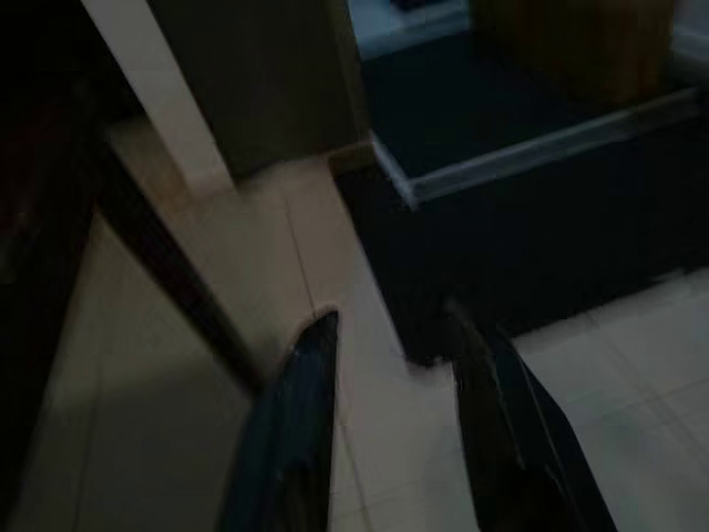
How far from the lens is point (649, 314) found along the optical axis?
876 mm

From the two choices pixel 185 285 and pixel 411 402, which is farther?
pixel 411 402

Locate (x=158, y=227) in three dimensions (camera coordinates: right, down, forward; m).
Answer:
(-0.237, -0.042, 0.541)

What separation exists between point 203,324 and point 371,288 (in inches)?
19.10

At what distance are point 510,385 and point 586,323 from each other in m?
0.924

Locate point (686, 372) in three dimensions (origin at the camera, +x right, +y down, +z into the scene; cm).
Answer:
(57.9, 19.3, 79.2)

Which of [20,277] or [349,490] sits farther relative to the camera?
[349,490]

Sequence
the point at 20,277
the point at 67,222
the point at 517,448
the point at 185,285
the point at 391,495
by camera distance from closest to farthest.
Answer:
the point at 517,448, the point at 20,277, the point at 67,222, the point at 185,285, the point at 391,495

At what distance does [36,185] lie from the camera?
0.997 ft

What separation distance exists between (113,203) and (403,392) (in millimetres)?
608

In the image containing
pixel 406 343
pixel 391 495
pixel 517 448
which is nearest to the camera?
pixel 517 448

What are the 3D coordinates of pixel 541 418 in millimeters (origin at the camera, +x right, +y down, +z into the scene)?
(29, 25, 71)

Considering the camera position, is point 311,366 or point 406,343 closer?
point 311,366

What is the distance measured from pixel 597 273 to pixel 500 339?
0.992 m

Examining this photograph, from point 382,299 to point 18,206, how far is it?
80.4 cm

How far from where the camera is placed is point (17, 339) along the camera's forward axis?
0.756ft

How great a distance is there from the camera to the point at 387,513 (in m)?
0.730

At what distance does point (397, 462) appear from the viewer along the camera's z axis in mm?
780

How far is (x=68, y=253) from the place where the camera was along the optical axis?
12.06 inches

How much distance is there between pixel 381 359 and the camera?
92.5cm

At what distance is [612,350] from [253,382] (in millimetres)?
659

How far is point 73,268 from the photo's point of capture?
0.311 meters

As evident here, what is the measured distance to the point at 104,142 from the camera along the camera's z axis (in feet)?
1.430
